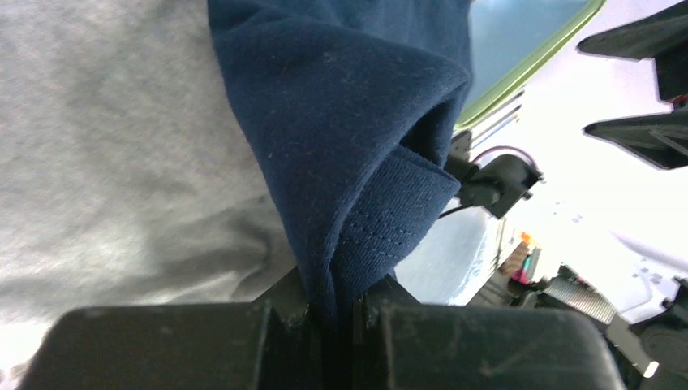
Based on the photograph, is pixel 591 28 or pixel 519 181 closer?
pixel 519 181

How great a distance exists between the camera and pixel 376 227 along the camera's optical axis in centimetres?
9.0

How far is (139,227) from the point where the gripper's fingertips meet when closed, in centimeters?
9.9

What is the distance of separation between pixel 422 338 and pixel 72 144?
0.534 ft

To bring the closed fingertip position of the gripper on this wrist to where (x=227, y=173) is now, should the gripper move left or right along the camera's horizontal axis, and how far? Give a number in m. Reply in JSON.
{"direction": "left", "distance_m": 0.060}

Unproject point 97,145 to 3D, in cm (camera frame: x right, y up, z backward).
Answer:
(-10.3, 2.2, -14.6)

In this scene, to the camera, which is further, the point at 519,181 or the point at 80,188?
the point at 519,181

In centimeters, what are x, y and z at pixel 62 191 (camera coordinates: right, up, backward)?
(-11.6, 0.2, -14.2)

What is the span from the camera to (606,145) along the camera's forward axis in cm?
66.0

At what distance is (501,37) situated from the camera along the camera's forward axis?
450mm

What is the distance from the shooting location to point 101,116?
14.4 centimetres

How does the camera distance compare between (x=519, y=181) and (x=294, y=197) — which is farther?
(x=519, y=181)

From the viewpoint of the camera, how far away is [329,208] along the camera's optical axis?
3.25 inches

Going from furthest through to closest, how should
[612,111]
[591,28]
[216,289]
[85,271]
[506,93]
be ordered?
[612,111], [591,28], [506,93], [216,289], [85,271]

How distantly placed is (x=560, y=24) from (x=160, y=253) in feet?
1.78

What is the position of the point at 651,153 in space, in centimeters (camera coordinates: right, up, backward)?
(23.4, 3.3, -26.3)

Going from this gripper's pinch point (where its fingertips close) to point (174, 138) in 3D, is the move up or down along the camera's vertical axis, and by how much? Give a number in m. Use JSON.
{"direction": "up", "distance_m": 0.046}

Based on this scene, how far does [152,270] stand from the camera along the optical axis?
186 mm

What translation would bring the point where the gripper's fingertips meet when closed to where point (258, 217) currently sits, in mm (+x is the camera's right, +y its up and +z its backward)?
(-51, 5, -69)

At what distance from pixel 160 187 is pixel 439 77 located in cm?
13.8

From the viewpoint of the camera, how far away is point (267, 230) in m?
0.23

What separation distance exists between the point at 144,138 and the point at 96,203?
0.04m

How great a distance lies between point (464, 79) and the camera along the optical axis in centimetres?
9.8

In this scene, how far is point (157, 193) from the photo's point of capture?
0.550 ft

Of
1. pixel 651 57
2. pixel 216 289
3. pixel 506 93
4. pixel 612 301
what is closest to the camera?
pixel 216 289

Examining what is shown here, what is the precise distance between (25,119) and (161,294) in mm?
109

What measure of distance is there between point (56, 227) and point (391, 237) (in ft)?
0.47
